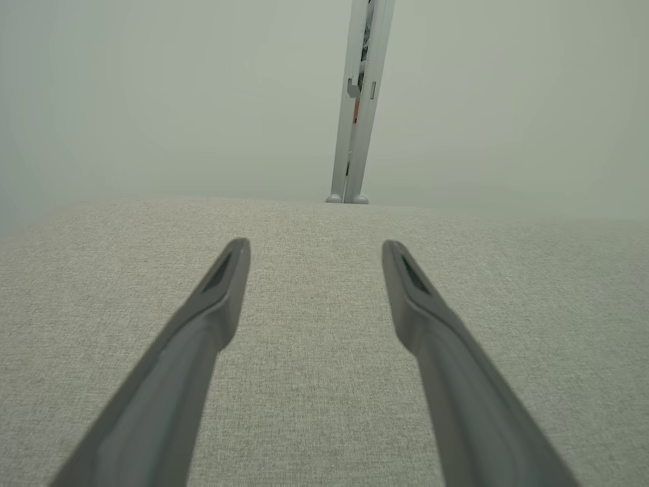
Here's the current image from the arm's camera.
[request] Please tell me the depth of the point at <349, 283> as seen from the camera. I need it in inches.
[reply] 12.1 inches.
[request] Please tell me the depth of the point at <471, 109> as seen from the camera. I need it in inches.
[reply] 29.2 inches.
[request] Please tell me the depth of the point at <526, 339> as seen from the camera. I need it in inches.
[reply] 10.7 inches.
